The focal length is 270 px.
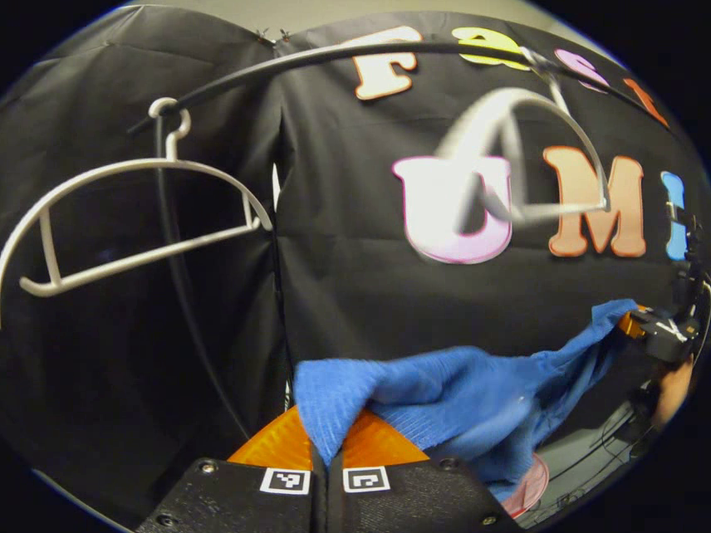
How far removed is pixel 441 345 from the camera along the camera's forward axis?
67.1 cm

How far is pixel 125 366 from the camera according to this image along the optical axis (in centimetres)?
32.3

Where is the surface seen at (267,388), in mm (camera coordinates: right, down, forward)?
(-293, 472, 781)

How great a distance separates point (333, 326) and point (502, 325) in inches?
19.15

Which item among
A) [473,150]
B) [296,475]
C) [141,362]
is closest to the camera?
[296,475]

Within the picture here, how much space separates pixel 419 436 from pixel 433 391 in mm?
30

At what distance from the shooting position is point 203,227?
53.0cm

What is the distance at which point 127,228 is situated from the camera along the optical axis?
0.975 feet

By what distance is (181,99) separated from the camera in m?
0.17

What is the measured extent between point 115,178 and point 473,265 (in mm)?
756

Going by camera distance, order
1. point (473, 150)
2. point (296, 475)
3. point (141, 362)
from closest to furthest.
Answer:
point (296, 475), point (141, 362), point (473, 150)

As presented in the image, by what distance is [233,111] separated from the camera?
514 millimetres

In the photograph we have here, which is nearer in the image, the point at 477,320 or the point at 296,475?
the point at 296,475

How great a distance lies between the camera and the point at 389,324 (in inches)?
28.08

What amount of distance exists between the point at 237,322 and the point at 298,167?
1.777 ft

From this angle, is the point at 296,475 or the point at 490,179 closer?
the point at 296,475

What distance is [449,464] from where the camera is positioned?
0.06 meters

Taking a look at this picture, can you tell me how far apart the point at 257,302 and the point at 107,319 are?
473 millimetres

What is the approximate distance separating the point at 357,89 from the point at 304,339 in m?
0.91

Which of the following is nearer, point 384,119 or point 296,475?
point 296,475

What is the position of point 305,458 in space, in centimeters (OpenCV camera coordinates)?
(-1.6, 8.1, 7.3)

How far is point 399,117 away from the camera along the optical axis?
0.62 meters

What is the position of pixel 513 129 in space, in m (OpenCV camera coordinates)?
(0.414, -0.396, 0.501)
